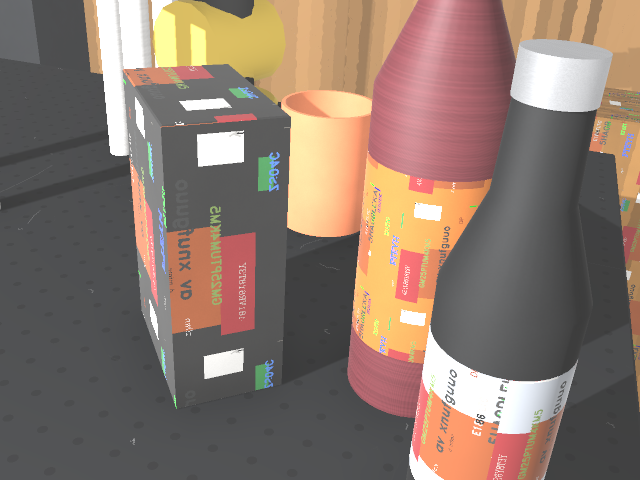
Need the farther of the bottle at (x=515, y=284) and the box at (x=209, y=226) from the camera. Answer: The box
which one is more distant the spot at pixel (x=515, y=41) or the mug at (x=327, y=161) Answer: The spot at pixel (x=515, y=41)
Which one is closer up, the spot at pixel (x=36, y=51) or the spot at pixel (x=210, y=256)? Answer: The spot at pixel (x=210, y=256)
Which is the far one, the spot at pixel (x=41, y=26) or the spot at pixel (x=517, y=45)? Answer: The spot at pixel (x=517, y=45)
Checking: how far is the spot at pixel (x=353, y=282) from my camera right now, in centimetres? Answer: About 53.6 cm
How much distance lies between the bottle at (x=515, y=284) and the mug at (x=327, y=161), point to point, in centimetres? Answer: About 34.0 cm
